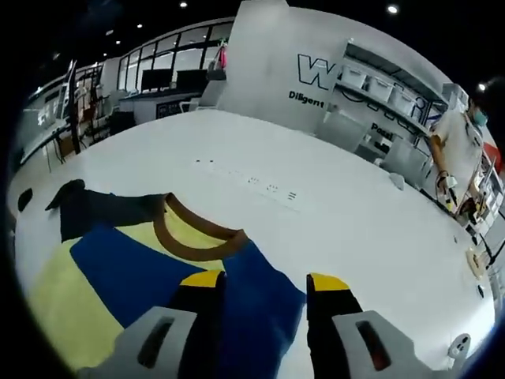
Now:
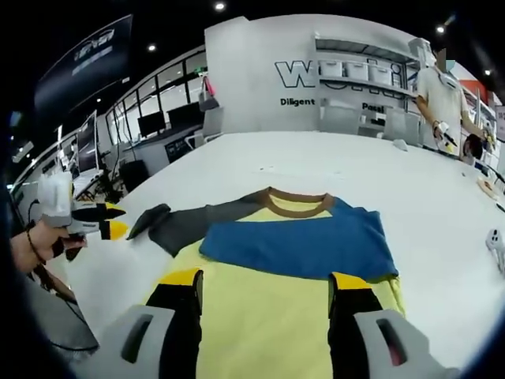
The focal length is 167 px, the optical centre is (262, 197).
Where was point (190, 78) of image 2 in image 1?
[210, 45]
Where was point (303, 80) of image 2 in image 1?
[320, 79]
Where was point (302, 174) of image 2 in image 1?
[240, 184]
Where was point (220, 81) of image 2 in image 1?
[236, 56]
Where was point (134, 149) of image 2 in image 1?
[129, 100]
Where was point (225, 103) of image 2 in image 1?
[232, 78]
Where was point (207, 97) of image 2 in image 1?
[217, 67]
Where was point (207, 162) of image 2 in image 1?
[160, 135]
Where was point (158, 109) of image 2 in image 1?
[170, 66]
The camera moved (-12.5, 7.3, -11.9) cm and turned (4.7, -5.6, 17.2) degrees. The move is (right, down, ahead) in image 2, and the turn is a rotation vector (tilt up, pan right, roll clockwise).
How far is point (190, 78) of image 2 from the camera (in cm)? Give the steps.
Match in image 1: (210, 45)
Lens distortion: too large to triangulate
Estimated depth ≈ 275.4 cm
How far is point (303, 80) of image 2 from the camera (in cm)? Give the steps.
Match in image 1: (320, 79)
Lens distortion: too large to triangulate
Estimated depth ≈ 201.0 cm
